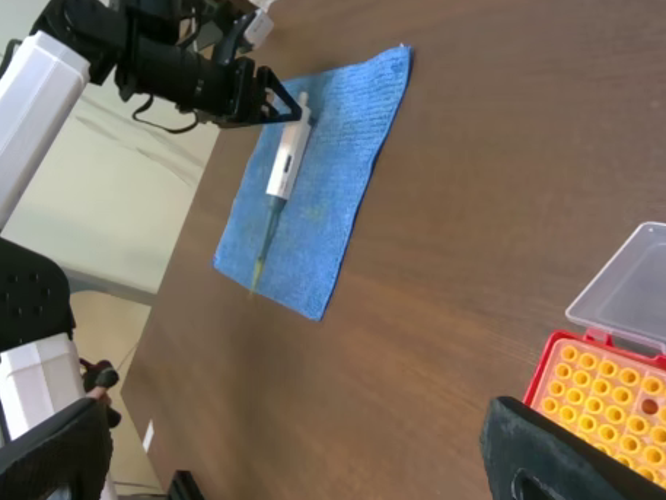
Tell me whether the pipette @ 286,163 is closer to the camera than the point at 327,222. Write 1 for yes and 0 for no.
0
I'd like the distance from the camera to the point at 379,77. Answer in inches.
21.0 inches
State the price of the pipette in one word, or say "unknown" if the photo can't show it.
Unknown
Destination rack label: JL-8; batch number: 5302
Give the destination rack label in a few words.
JL-8
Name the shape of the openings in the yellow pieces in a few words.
Round, like small rings
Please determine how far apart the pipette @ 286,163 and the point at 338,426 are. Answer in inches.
13.1 inches
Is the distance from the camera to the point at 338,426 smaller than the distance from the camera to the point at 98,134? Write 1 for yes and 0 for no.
1
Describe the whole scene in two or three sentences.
A white pipette with a yellow tip lies on a blue cloth on a brown wooden table, with a black robotic gripper reaching over its upper end. At the right, an open red box with a clear lid holds rows of yellow tips. White and black robot arm parts are visible along the left side.
